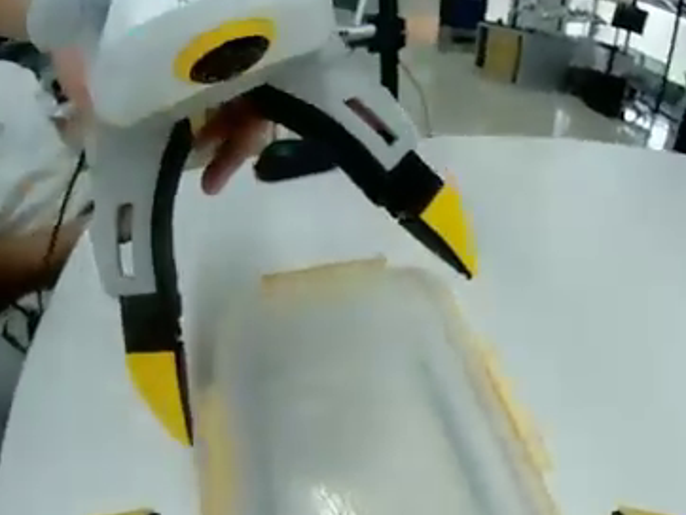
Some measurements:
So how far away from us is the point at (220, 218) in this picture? roughly 38.8 cm
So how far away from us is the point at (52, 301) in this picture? roughly 30.9 cm
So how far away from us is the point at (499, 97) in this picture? roughly 327.2 cm
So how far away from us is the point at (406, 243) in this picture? roughly 33.6 cm
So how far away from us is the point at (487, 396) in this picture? roughly 21.1 cm
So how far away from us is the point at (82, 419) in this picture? roughly 20.9 cm
